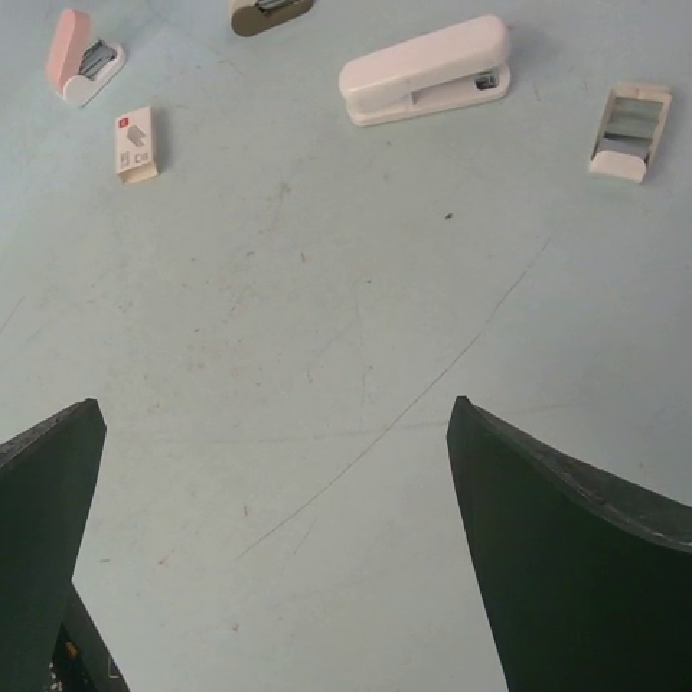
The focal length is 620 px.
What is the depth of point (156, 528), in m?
0.38
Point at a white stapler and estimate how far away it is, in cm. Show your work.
Location: (441, 72)
Endpoints: (345, 99), (509, 52)
Apparent span = √((509 − 345)² + (99 − 52)²) = 171 px
Physical span ≈ 10.1 cm
Depth = focal length × physical span / apparent span = 620 × 10.1 / 171 = 36.6 cm
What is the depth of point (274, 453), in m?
0.37
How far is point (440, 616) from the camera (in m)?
0.32
